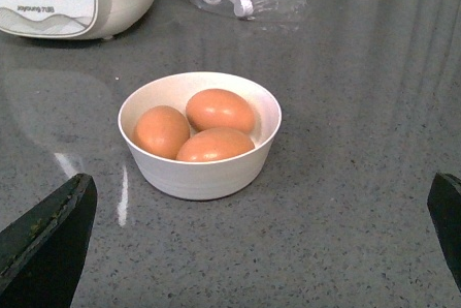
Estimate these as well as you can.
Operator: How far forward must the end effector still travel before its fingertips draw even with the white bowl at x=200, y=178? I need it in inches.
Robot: ~4.9 inches.
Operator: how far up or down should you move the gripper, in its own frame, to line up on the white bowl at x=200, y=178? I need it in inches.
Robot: 4.3 inches down.
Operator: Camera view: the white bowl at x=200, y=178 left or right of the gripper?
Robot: Left.
